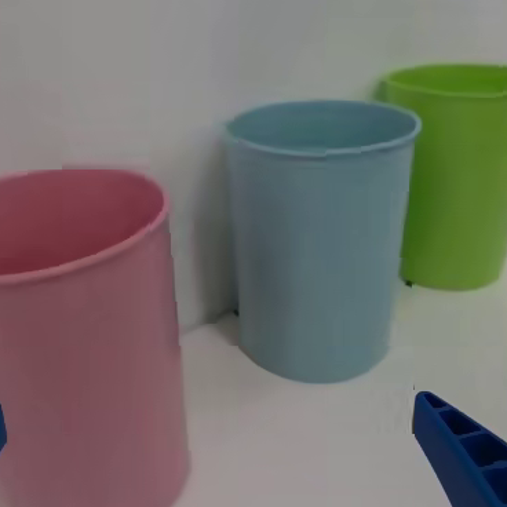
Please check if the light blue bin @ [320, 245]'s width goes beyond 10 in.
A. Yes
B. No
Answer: B
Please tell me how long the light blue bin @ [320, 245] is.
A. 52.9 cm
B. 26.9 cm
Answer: B
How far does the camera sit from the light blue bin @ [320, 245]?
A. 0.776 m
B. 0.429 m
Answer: B
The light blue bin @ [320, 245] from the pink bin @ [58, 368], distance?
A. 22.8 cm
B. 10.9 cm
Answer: A
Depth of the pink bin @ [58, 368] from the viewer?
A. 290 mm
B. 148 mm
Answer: A
